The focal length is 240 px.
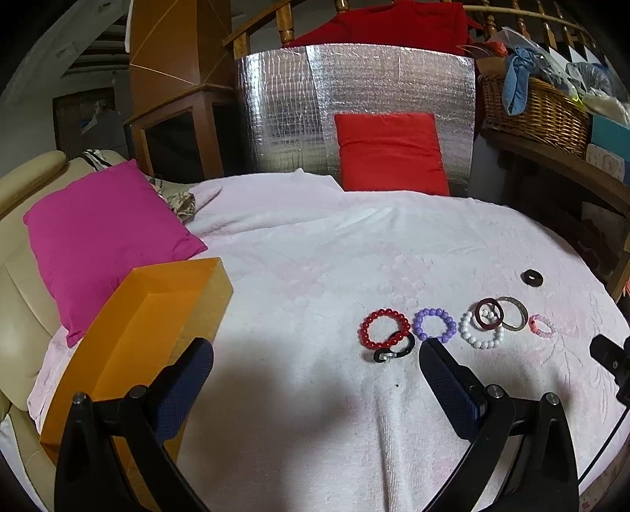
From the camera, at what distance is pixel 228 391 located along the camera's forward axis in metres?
0.23

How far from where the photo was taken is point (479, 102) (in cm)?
63.3

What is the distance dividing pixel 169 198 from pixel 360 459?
2.272ft

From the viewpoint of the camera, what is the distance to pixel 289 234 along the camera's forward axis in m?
0.51

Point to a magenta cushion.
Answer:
(102,236)

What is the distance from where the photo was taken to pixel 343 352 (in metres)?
0.26

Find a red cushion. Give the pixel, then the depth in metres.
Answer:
[390, 154], 0.757 metres

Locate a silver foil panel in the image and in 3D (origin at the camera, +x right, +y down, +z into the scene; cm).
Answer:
[291, 110], at (-9.3, -66.3, 84.3)

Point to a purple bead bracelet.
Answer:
[435, 324]

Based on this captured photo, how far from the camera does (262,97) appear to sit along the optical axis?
2.657 ft

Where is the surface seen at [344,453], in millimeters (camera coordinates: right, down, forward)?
(26, 162, 168)

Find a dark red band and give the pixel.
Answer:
[489,314]

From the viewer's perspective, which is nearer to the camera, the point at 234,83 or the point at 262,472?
the point at 262,472

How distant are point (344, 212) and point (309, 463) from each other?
522mm

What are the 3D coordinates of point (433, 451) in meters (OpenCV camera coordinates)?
(0.108, 0.163, 0.153)

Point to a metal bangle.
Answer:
(512, 312)

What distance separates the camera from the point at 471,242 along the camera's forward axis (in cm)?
42.0

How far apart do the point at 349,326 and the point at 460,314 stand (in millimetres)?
152

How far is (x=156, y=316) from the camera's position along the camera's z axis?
0.33 meters

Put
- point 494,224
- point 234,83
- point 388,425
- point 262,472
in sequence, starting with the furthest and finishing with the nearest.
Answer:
point 234,83, point 494,224, point 388,425, point 262,472

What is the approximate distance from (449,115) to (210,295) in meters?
1.07

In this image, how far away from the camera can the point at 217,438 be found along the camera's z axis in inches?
7.16

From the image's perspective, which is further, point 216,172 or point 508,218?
point 216,172
